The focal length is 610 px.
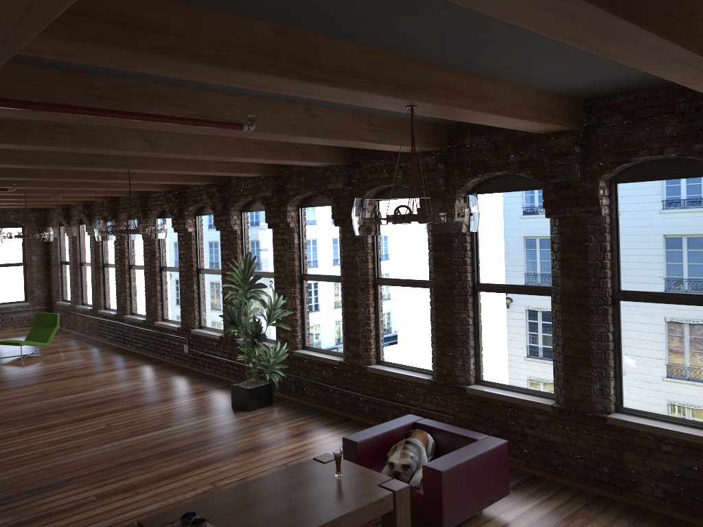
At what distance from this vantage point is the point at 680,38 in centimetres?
274

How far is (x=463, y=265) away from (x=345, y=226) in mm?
1789

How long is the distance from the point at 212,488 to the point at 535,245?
379cm

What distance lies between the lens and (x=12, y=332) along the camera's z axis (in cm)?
1548

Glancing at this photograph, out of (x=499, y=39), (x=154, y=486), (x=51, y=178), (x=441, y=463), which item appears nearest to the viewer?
(x=499, y=39)

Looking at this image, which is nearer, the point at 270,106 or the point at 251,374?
the point at 270,106

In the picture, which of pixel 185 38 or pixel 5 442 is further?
pixel 5 442

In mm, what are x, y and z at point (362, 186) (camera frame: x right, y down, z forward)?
(135, -576, 7230)

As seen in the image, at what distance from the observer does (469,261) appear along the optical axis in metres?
6.30

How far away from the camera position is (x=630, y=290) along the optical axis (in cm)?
518

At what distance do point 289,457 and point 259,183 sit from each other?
3787 mm

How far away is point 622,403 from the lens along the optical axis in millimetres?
5235

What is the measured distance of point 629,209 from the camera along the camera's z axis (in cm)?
517

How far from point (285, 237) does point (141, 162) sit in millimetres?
2248

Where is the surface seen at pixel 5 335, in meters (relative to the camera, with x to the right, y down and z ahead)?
(-8.51, 2.47, 14.97)

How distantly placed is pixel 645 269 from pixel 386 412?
134 inches

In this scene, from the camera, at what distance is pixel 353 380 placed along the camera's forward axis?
7516 mm

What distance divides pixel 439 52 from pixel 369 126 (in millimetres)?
1926

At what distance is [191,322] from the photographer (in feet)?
34.9

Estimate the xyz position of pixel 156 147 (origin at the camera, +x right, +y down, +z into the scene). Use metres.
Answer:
(-1.82, -0.82, 5.68)

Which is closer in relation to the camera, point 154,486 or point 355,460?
point 355,460

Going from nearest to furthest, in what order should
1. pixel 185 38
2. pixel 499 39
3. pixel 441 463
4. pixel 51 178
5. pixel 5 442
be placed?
pixel 185 38 < pixel 499 39 < pixel 441 463 < pixel 5 442 < pixel 51 178

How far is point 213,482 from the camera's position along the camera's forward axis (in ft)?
18.9
